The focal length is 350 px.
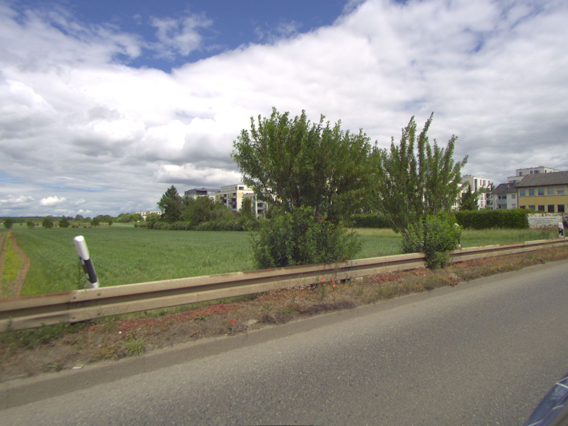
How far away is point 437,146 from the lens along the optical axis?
791 cm

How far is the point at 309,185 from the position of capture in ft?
19.3

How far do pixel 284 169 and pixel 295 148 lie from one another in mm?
379

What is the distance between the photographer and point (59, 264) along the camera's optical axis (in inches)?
756

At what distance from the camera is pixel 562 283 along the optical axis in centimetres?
754

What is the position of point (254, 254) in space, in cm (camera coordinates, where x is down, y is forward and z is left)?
(64, 566, 47)

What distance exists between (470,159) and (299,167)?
5.26 metres

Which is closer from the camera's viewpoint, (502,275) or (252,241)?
(252,241)

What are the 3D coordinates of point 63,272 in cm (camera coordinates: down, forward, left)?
(264, 1633, 1018)

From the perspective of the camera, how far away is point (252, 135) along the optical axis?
5.90 meters

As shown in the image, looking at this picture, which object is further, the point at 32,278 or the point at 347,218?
the point at 32,278

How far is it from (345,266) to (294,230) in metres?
10.7

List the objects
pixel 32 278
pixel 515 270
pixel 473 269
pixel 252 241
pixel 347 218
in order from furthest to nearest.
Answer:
1. pixel 32 278
2. pixel 515 270
3. pixel 473 269
4. pixel 347 218
5. pixel 252 241

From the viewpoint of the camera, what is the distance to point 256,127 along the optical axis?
19.3ft

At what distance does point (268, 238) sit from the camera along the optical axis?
586 centimetres

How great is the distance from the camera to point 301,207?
6090 mm

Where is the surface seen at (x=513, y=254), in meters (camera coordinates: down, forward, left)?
(1.12, 9.89, -6.44)

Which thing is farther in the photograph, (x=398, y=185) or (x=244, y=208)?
(x=398, y=185)

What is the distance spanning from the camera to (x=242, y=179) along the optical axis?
19.9 feet

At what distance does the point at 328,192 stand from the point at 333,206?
0.82 m

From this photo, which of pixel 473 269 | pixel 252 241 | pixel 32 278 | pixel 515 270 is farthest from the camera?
pixel 32 278

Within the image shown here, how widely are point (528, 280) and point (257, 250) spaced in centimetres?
638

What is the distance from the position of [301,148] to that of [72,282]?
43.9 feet
